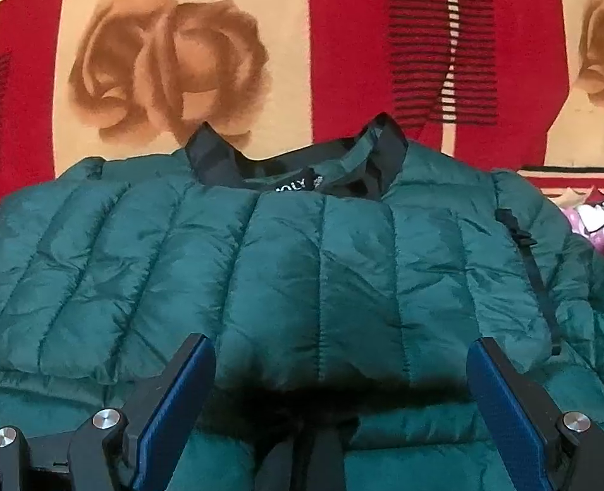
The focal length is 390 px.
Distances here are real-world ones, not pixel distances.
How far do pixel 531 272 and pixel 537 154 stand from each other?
0.161m

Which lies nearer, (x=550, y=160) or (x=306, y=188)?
(x=306, y=188)

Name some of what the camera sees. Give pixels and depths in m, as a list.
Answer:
- chest (40, 407): 0.164 m
- dark green quilted puffer jacket (320, 288): 0.211 m

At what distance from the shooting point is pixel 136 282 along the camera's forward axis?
0.673 feet

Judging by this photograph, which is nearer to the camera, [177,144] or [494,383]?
[494,383]

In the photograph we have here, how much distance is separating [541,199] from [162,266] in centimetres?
29.9

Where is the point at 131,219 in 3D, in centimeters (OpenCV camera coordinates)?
(-11.3, -1.7, 24.1)

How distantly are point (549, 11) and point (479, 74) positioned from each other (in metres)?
0.118

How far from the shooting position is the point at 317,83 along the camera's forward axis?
1.037 ft

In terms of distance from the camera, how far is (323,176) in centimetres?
30.6

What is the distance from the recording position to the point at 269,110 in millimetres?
323

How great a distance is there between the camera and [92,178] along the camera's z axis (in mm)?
294

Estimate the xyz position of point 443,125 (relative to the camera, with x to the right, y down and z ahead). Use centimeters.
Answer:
(12.6, -10.8, 32.3)

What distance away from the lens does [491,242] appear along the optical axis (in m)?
0.248

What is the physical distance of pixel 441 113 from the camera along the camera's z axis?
1.050ft

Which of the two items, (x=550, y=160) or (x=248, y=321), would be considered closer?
(x=248, y=321)

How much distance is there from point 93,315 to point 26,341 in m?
0.048

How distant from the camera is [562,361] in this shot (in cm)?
19.9
